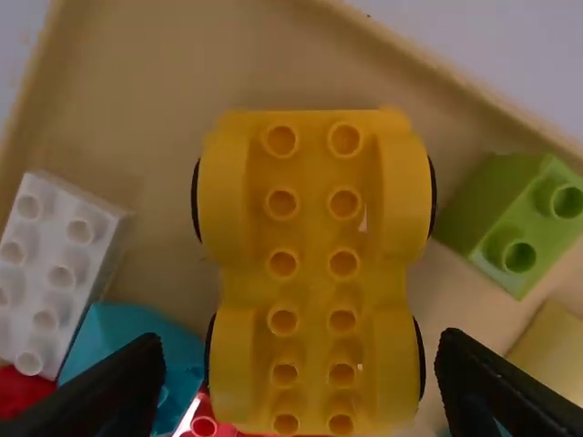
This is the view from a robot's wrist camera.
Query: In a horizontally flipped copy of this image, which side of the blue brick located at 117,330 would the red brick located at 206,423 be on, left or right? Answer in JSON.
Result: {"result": "left"}
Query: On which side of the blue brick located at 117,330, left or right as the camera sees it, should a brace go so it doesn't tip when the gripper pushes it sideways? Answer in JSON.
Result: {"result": "left"}
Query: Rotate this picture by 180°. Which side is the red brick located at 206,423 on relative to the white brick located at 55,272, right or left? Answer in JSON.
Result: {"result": "left"}
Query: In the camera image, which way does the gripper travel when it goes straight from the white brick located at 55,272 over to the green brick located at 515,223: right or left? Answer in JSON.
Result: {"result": "right"}
